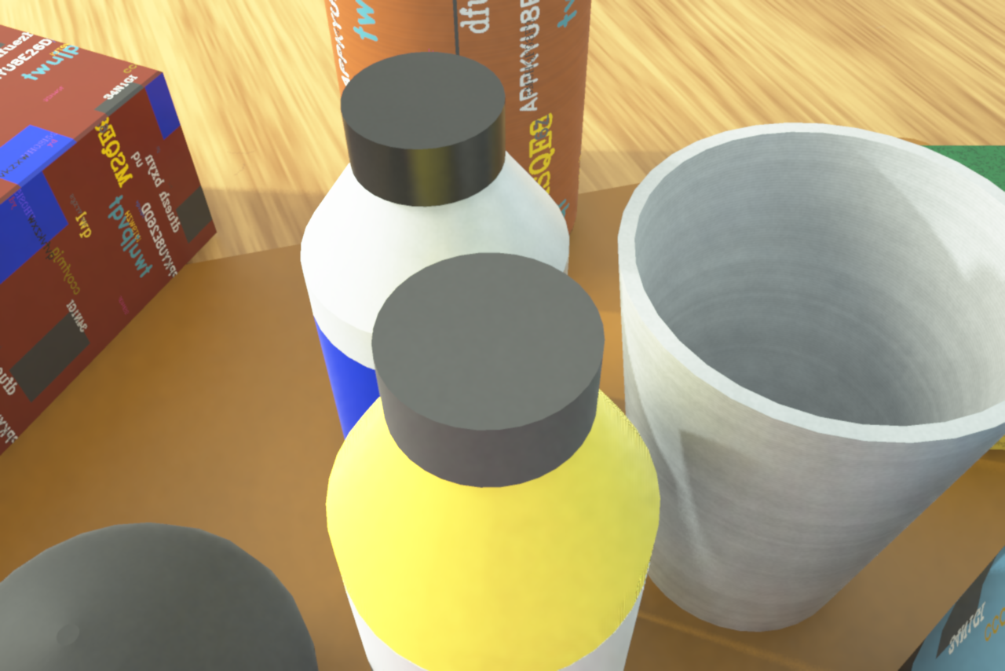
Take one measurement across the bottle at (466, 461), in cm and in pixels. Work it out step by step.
Physical span ≈ 5.0 cm
Edge pixels: (335, 461), (652, 461)
Span in the image = 652 - 335 = 317 px
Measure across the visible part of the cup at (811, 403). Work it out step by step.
Physical span ≈ 11.1 cm
Edge pixels: (811, 123), (811, 615)
Span in the image = 615 - 123 = 492 px
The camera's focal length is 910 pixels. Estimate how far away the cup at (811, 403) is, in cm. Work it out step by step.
Distance from the camera = focal length * physical span / span in the image = 910 * 11.1 / 492 = 20.5 cm
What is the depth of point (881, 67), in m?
0.37
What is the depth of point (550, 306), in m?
0.12
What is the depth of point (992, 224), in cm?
17.4
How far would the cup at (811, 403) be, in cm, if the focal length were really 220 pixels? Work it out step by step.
Distance from the camera = focal length * physical span / span in the image = 220 * 11.1 / 492 = 5.0 cm
